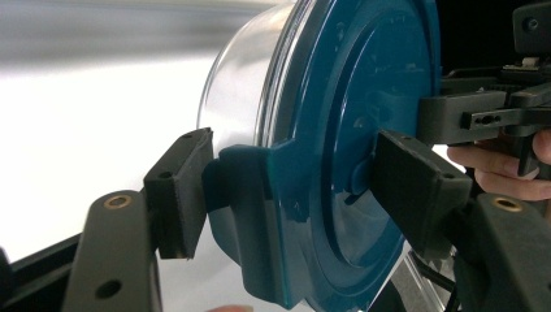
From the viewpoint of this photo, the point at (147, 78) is 0.202 meters away.
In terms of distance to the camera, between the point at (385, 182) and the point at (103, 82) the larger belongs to the point at (103, 82).
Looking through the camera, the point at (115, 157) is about 0.171 meters away.
